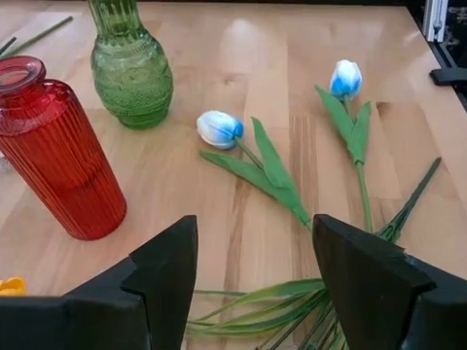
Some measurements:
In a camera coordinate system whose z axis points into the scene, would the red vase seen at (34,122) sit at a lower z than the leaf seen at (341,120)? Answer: yes
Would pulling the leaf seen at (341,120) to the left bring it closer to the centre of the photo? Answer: yes
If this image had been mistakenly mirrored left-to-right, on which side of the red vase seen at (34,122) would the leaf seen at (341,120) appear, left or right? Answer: left
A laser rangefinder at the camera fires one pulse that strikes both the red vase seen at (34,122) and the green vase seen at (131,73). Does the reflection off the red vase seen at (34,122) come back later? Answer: no
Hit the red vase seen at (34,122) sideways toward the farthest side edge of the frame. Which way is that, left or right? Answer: right
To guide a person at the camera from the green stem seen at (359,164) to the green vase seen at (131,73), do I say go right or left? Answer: left
